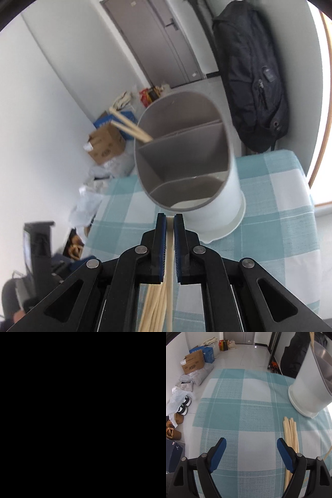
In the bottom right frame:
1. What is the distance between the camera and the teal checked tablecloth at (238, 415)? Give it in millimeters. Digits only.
157
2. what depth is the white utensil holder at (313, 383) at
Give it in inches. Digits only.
3.8
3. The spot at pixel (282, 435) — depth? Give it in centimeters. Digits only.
14.6
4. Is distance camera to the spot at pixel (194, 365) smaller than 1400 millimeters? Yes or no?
yes
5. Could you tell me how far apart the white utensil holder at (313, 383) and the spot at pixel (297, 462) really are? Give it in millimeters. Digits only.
131
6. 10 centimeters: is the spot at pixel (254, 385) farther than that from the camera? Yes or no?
yes
